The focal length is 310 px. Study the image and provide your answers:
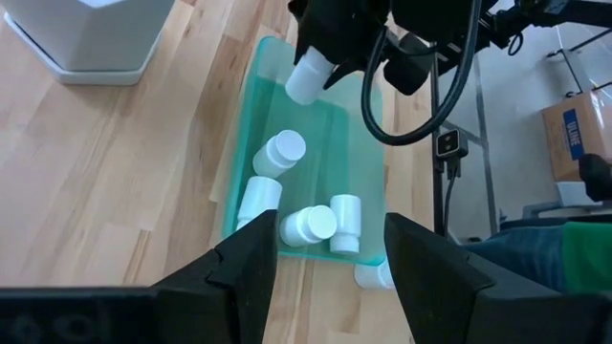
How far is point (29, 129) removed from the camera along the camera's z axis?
0.285 metres

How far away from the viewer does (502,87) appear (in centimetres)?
283.8

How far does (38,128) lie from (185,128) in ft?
0.431

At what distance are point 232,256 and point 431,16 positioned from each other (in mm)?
194

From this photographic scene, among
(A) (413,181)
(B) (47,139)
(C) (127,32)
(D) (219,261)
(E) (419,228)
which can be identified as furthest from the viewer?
(A) (413,181)

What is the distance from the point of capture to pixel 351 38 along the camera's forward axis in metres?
0.233

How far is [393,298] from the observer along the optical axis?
1.417 ft

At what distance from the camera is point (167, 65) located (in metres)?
0.369

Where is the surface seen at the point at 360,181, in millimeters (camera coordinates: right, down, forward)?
(77, 9, 463)

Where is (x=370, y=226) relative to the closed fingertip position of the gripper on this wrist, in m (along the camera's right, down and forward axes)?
(0.079, 0.056, 0.336)

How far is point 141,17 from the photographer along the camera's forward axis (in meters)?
0.256

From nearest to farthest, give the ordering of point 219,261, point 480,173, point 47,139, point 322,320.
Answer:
point 219,261, point 47,139, point 322,320, point 480,173

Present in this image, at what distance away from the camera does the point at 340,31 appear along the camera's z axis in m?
0.232

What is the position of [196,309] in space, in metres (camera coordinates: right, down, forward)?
(-0.017, 0.020, 0.046)

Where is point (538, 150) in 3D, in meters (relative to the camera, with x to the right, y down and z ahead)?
(2.111, -0.223, 2.807)

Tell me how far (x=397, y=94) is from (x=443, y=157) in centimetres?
14.1

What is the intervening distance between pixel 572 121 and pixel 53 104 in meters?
3.705

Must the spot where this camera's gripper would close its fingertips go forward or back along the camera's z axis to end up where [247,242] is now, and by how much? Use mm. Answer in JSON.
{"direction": "back", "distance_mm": 30}

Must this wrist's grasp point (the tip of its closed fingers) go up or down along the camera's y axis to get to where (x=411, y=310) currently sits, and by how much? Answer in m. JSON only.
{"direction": "down", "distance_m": 0.019}

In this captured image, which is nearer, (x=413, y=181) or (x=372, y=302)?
(x=372, y=302)

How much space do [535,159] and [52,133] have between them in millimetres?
3322

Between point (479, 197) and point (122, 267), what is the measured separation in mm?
2307

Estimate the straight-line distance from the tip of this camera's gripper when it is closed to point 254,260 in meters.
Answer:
0.041

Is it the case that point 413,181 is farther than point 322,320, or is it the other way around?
point 413,181

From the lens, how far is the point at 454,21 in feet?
0.635

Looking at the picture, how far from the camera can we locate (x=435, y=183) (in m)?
0.542
